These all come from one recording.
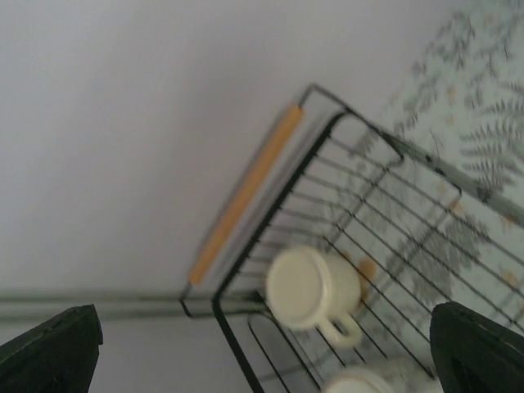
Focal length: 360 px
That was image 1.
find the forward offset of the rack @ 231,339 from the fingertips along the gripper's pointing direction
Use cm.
It's 25.3 cm.
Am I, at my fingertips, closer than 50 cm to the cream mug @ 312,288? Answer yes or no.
Yes
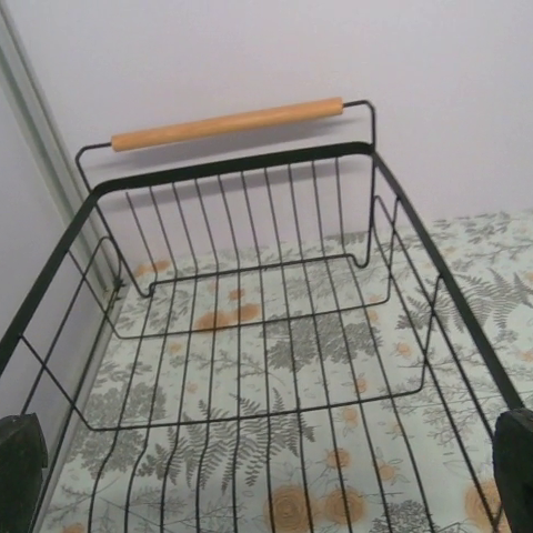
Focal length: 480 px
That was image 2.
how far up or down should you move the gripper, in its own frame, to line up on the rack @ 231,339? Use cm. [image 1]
27.8 cm down relative to the gripper axis.
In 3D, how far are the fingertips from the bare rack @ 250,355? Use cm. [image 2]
40.8 cm from the fingertips.
